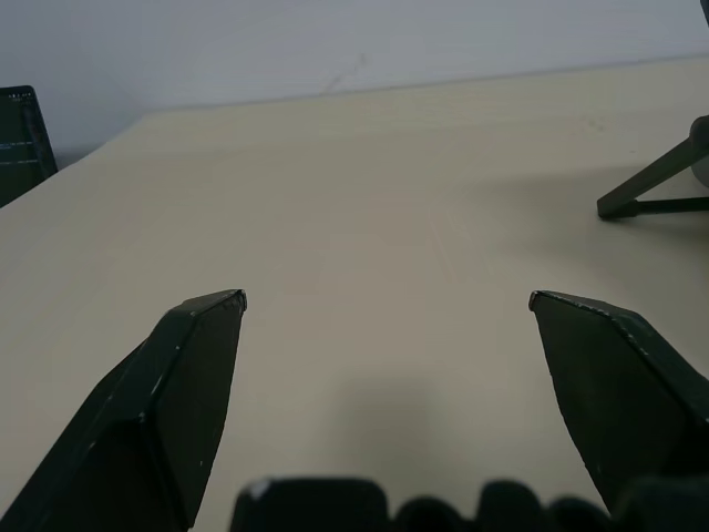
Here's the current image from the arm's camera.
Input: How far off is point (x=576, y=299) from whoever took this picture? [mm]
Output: Maybe 89 mm.
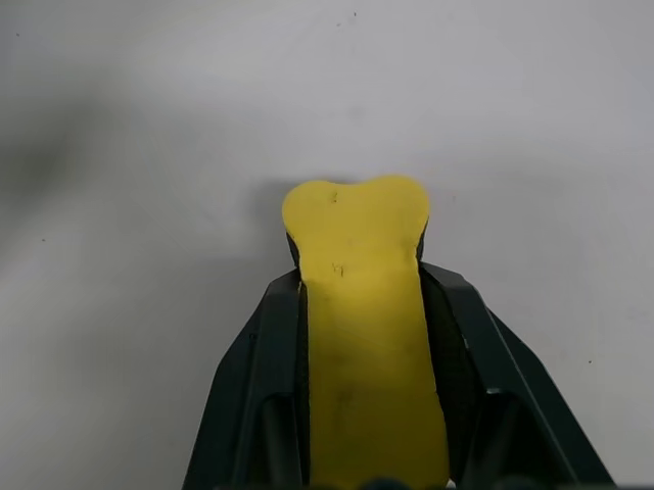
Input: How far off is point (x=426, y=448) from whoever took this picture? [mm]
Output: Maybe 72 mm.
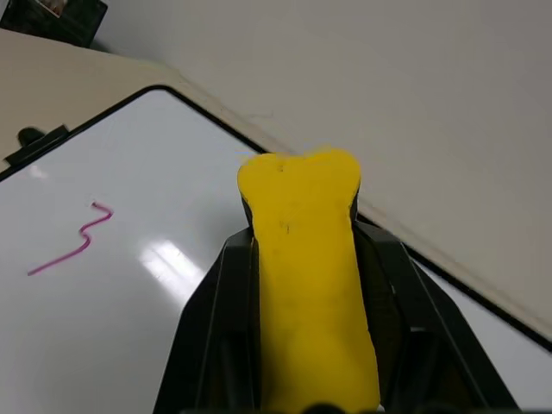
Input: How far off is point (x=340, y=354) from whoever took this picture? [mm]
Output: Maybe 75 mm.
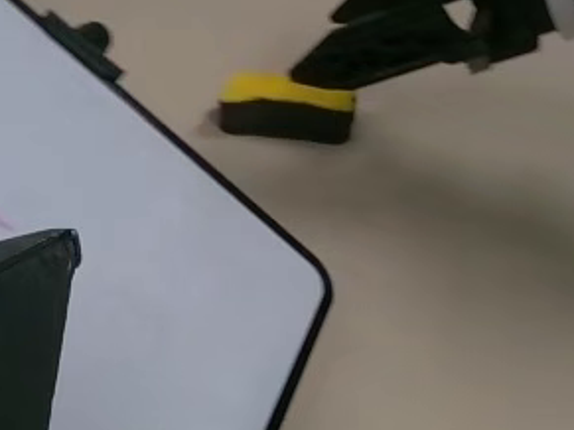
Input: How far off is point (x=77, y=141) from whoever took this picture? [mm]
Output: Maybe 230 mm.
